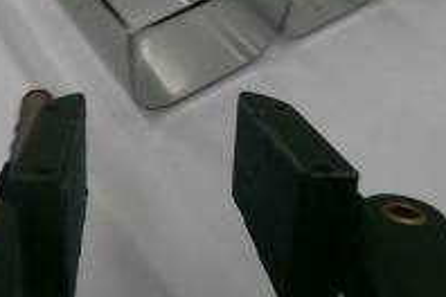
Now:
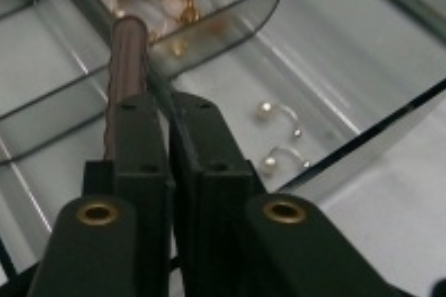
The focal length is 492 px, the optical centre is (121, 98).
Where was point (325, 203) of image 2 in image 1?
[332, 29]
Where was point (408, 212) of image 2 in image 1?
[401, 32]
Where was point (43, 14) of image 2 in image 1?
out of view
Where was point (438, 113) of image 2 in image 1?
out of view
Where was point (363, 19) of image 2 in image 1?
out of view
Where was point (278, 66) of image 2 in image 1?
out of view
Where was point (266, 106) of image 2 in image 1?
out of view
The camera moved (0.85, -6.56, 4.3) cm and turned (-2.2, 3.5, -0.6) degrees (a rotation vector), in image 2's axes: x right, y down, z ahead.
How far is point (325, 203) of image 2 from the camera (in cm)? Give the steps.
In image 1: (332, 29)
Lens distortion: small
With the camera's turn undone = (332, 29) rotated by (2.2, -3.5, 0.6) degrees = (299, 14)
Disparity in y = 14 - 203 = -189 px
Pixels from centre = 14 - 98 = -84 px
Depth = (focal length × move down - pixels from centre × move ahead) / disparity = (492 × (-6.56) - (-84) × 4.3) / (-189) = (-3227.52 - (-361.2)) / (-189) = -2866.32 / (-189) = 15.2 cm
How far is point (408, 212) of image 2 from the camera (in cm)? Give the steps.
In image 1: (401, 32)
Lens distortion: small
With the camera's turn undone = (401, 32) rotated by (2.2, -3.5, 0.6) degrees = (365, 18)
Disparity in y = 18 - 212 = -194 px
Pixels from centre = 18 - 98 = -80 px
Depth = (focal length × move down - pixels from centre × move ahead) / disparity = (492 × (-6.56) - (-80) × 4.3) / (-194) = (-3227.52 - (-344)) / (-194) = -2883.52 / (-194) = 14.9 cm
